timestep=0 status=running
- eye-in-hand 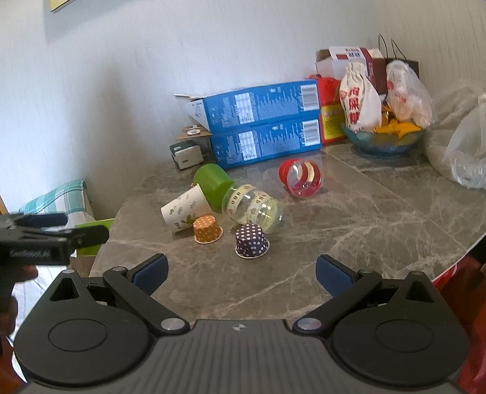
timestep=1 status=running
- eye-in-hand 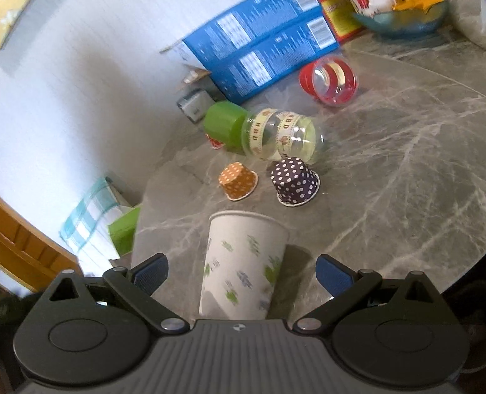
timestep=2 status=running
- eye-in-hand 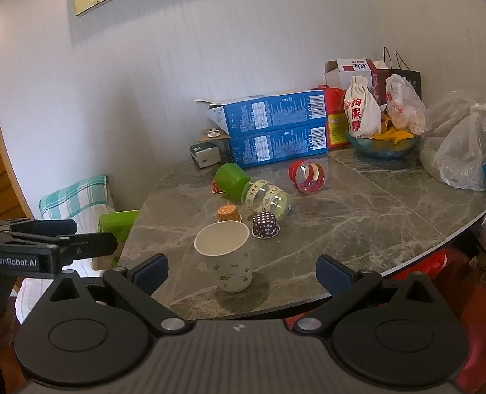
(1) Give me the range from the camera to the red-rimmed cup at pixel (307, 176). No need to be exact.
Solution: It's about 493 millimeters away.
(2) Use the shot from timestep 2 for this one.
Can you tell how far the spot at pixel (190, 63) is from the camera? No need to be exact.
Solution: About 786 millimeters from the camera.
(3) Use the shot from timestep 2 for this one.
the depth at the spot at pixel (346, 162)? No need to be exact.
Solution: I'd say 615 millimeters.
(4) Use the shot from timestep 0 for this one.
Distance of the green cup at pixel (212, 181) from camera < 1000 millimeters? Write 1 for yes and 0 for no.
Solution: 1
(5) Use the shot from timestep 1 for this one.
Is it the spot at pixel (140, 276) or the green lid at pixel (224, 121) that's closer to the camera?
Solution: Closer: the spot at pixel (140, 276)
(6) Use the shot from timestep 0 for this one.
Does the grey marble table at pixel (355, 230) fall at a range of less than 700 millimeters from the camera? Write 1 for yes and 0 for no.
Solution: 1
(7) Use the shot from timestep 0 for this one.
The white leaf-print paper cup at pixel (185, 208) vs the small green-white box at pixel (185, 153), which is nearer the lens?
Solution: It's the white leaf-print paper cup.
